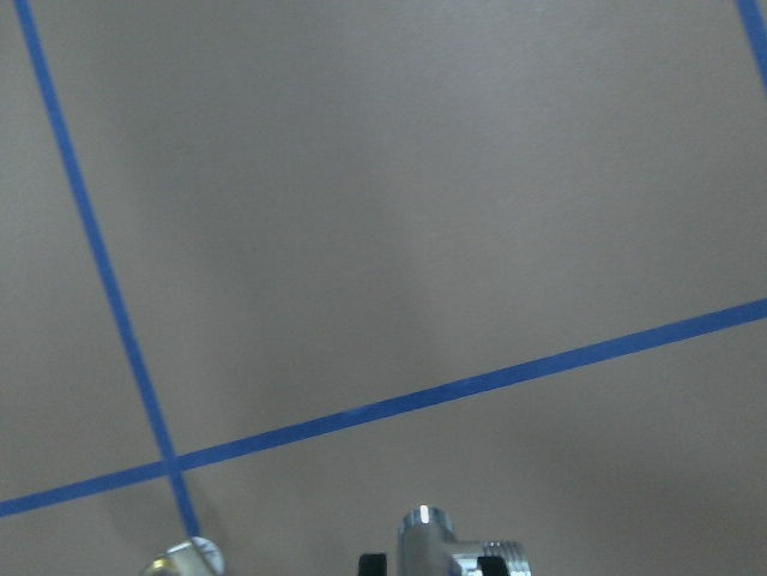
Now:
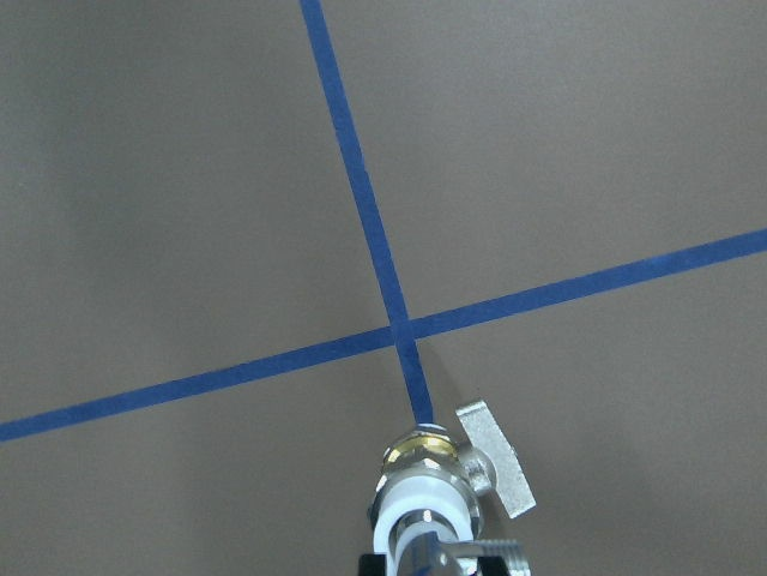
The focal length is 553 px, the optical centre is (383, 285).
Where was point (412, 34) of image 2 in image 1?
[167, 231]
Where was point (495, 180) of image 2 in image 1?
[233, 347]
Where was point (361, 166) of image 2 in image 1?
[134, 335]
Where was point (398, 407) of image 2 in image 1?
[171, 524]
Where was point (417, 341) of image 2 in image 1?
[183, 473]
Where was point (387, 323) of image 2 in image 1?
[158, 459]
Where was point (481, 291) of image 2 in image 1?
[227, 434]
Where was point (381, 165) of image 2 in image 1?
[149, 334]
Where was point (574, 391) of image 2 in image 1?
[299, 514]
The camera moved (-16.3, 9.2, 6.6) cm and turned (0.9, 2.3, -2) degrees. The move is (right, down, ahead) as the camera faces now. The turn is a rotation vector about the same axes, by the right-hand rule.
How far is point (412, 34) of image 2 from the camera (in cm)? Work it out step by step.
In image 1: (167, 231)
Lens distortion: small
With the camera's turn undone = (167, 231) rotated by (-0.9, -2.3, 2) degrees = (143, 231)
Parallax in x = 143 - 412 = -269 px
Pixels from centre = 143 - 383 = -240 px
Depth = (focal length × move right - pixels from centre × move ahead) / parallax = (553 × (-16.3) - (-240) × 6.6) / (-269) = (-9013.9 - (-1584)) / (-269) = -7429.9 / (-269) = 27.6 cm
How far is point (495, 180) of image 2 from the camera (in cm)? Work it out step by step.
In image 1: (233, 347)
Lens distortion: small
With the camera's turn undone = (233, 347) rotated by (-0.9, -2.3, 2) degrees = (206, 351)
Parallax in x = 206 - 495 = -289 px
Pixels from centre = 206 - 383 = -177 px
Depth = (focal length × move right - pixels from centre × move ahead) / parallax = (553 × (-16.3) - (-177) × 6.6) / (-289) = (-9013.9 - (-1168.2)) / (-289) = -7845.7 / (-289) = 27.1 cm
